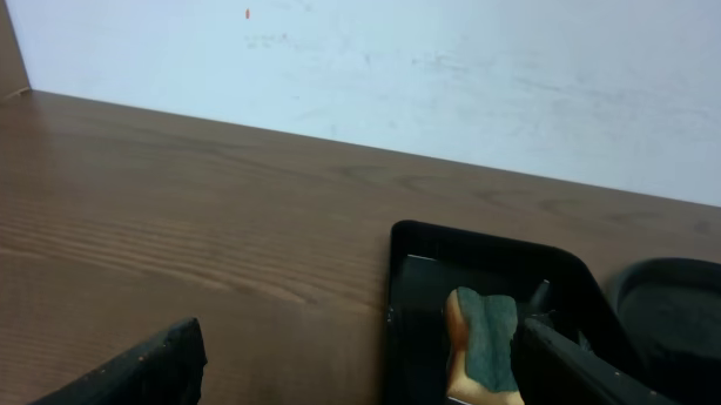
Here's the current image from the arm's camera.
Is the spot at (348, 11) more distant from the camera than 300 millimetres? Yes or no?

Yes.

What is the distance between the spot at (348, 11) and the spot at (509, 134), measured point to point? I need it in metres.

0.294 metres.

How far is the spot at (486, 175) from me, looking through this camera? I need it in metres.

0.586 metres.

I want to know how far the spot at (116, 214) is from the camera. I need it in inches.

14.9 inches.

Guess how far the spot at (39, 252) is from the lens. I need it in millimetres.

319 millimetres.

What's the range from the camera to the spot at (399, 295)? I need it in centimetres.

33.6 centimetres.

